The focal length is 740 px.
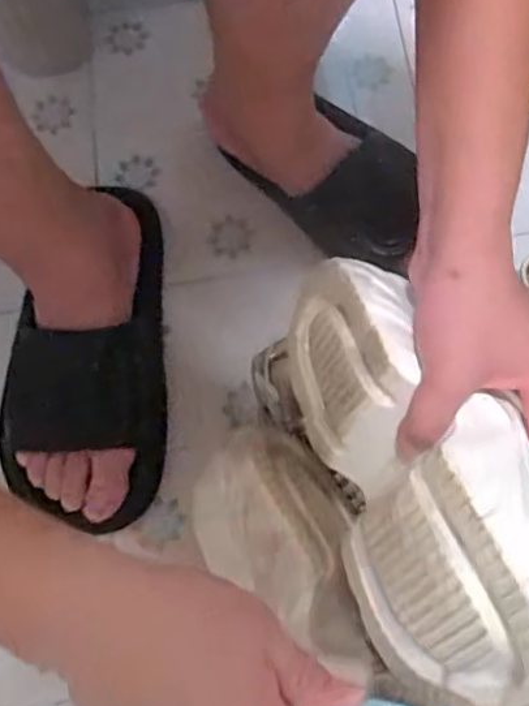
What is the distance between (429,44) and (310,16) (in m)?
0.070

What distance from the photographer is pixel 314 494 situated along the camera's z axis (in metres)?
0.512

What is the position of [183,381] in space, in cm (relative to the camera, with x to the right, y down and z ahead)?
(-6.2, 2.0, 61.7)

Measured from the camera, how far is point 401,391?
1.297 feet

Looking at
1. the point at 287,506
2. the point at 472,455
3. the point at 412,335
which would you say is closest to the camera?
the point at 472,455

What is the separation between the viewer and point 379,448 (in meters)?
0.429

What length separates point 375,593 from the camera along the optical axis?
0.406 m

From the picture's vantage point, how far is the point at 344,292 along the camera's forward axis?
427 mm

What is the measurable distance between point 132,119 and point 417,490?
1.532ft

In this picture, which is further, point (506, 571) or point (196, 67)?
point (196, 67)

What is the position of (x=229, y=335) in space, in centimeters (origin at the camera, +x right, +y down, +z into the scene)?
(-2.5, -1.7, 62.5)

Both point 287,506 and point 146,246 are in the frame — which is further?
point 146,246

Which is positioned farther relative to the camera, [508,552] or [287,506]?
[287,506]

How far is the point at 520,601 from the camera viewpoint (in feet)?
1.036

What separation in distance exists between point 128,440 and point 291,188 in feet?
0.756

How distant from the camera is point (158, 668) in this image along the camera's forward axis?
1.084 feet

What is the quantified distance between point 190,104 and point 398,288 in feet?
1.146

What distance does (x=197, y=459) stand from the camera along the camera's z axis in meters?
0.606

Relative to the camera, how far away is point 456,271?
360 millimetres

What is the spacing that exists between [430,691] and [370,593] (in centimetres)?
5.8

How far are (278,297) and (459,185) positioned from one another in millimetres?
284

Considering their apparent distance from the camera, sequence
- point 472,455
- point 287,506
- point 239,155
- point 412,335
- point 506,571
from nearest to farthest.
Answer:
point 506,571
point 472,455
point 412,335
point 287,506
point 239,155

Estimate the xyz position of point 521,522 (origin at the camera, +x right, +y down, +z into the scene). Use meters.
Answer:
(0.121, 0.079, 0.339)
